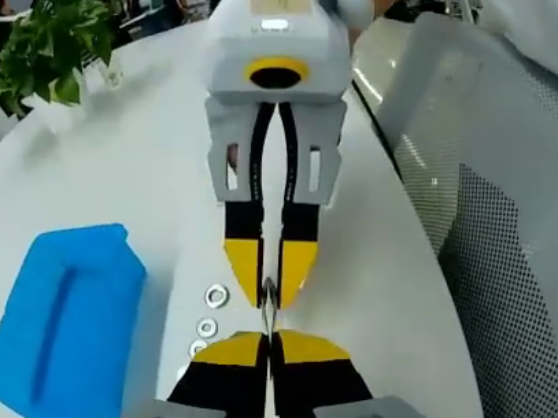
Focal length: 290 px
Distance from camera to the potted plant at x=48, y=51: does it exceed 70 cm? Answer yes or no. no
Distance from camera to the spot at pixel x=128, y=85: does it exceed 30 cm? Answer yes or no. yes
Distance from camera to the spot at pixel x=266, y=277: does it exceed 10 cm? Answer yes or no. yes
